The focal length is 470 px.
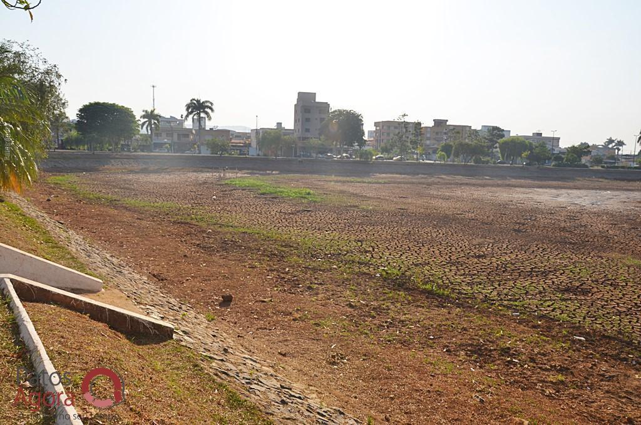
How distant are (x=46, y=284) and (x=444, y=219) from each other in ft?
65.1

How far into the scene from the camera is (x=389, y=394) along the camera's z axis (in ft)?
24.1

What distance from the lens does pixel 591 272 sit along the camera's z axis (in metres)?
14.5

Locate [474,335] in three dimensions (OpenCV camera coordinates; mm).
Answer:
(3153, 2511, 9641)

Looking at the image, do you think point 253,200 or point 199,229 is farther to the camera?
point 253,200

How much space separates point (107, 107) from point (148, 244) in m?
56.9

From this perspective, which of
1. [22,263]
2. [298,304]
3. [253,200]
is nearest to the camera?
[22,263]

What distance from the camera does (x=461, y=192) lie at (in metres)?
41.0

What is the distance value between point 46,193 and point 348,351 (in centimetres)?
2255

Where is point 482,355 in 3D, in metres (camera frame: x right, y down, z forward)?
(3.05, 2.68, 8.84)

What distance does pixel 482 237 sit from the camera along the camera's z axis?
63.9 ft

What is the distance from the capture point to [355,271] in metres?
13.7

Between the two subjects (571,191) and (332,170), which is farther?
(332,170)

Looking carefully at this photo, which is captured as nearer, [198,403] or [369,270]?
[198,403]

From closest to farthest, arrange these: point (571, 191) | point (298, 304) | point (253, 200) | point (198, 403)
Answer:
point (198, 403)
point (298, 304)
point (253, 200)
point (571, 191)

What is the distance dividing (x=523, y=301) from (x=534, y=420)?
5.25 meters

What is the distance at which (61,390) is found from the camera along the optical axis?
411cm

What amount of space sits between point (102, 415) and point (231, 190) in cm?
2995

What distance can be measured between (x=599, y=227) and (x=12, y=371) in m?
25.9

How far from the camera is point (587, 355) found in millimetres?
8969

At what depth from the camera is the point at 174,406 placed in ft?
15.7

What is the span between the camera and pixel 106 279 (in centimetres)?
977

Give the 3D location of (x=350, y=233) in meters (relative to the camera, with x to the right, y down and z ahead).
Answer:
(1.21, 0.85, 19.14)
